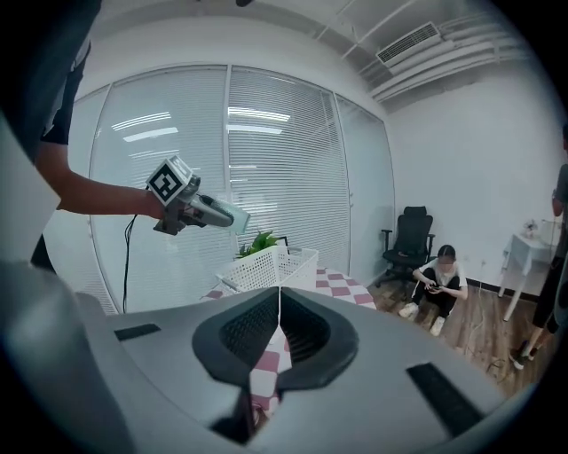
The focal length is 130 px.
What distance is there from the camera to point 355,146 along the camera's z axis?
124.2cm

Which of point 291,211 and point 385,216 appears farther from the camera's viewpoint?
point 385,216

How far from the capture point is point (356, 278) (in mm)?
1419

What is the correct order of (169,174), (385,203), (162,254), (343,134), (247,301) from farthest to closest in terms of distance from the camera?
1. (385,203)
2. (343,134)
3. (162,254)
4. (169,174)
5. (247,301)

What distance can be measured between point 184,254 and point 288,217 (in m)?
0.785

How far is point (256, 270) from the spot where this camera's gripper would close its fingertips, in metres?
0.524

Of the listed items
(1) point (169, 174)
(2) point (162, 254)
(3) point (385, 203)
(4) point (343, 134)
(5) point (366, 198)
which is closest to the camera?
(1) point (169, 174)

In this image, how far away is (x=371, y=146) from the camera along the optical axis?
136.1 centimetres

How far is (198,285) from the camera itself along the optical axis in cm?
79.4

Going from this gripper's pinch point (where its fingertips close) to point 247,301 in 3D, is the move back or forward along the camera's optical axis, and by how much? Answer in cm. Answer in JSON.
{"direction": "back", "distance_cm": 2.4}

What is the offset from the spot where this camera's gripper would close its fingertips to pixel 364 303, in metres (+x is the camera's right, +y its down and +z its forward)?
(0.342, 0.278, 0.350)

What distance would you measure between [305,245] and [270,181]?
1.910 feet

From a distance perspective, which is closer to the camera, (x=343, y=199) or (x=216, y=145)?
(x=216, y=145)

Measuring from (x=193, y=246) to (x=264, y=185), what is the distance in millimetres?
635

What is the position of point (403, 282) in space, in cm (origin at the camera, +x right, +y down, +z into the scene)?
(162.2, 79.3, 136.1)

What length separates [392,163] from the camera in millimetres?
1582

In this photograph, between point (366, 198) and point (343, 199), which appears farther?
point (366, 198)

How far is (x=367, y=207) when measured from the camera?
54.26 inches

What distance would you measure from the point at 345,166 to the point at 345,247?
32.47 inches

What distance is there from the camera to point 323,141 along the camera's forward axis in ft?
3.587

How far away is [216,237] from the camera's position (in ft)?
2.724

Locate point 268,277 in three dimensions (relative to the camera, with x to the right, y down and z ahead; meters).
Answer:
(-0.075, 0.273, 0.645)

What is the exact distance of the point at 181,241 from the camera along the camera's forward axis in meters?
0.743

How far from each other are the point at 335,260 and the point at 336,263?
0.172 feet

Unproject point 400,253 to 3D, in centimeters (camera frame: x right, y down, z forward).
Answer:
(152.7, 38.2, 139.2)

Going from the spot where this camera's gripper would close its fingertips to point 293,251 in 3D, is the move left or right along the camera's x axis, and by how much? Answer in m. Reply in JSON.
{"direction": "right", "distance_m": 0.055}

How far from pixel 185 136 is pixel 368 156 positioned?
1.810 meters
